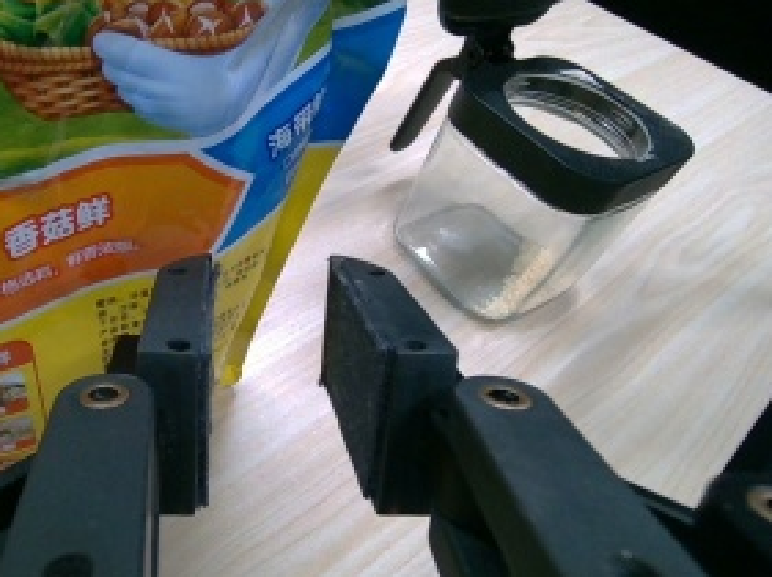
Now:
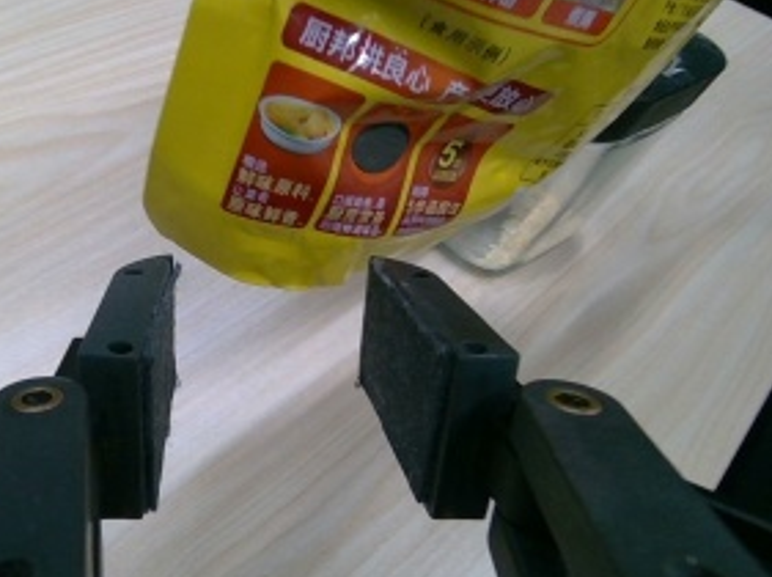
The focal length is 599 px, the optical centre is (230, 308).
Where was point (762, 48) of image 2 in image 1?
[759, 121]
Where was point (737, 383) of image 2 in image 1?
[714, 429]
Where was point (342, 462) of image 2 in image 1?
[353, 479]
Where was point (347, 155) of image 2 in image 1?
moved
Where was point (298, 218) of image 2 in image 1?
moved
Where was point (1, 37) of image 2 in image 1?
hidden
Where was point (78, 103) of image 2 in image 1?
hidden
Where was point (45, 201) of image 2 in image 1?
hidden
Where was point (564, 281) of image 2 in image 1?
[559, 331]
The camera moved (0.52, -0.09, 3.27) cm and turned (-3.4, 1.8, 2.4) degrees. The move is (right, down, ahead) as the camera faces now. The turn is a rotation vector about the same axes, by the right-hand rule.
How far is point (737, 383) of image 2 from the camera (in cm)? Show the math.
Same point in image 1: (714, 429)
Lens distortion: small
With the camera's turn undone = (714, 429) rotated by (3.4, -1.8, -2.4) degrees = (683, 371)
Parallax in x = 683 - 737 = -54 px
Pixels from centre = 683 - 230 = 453 px
Depth = (focal length · move right - pixels from centre · move ahead) / parallax = (599 · 0.52 - 453 · 3.27) / (-54) = (311.48 - 1481.31) / (-54) = -1169.83 / (-54) = 21.7 cm
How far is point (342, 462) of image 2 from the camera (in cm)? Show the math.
Same point in image 1: (353, 479)
Lens distortion: small
With the camera's turn undone = (353, 479) rotated by (3.4, -1.8, -2.4) degrees = (338, 435)
Parallax in y = 435 - 462 = -27 px
Pixels from centre = 435 - 308 = 127 px
Depth = (focal length · move down - pixels from centre · move ahead) / parallax = (599 · (-0.09) - 127 · 3.27) / (-27) = (-53.91 - 415.29) / (-27) = -469.2 / (-27) = 17.4 cm
